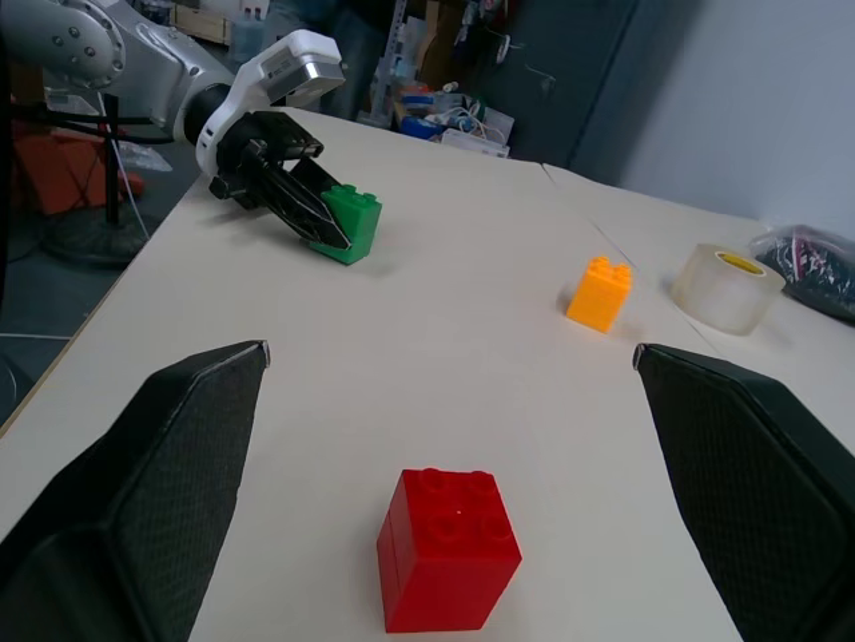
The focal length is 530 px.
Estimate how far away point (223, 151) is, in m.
0.33
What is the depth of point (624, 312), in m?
0.40
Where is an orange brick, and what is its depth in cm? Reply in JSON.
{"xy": [604, 288], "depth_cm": 35.1}
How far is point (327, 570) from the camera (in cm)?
16.6
